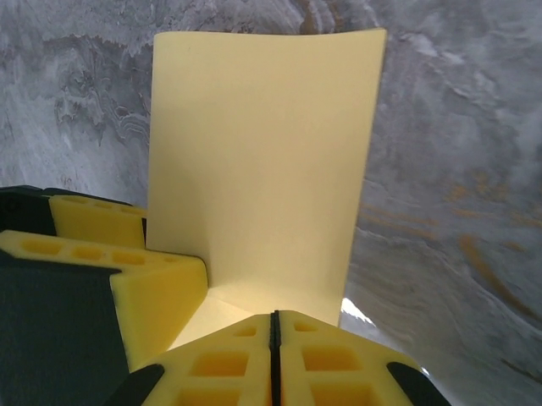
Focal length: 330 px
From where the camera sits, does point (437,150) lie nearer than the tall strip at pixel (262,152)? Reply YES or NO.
YES
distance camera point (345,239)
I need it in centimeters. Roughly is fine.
roughly 10 centimeters
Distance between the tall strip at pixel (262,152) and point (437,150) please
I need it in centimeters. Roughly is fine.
roughly 6 centimeters
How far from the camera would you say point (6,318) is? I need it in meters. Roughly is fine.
roughly 0.08 meters
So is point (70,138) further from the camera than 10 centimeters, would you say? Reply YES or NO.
YES
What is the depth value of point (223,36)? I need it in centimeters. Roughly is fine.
roughly 12 centimeters
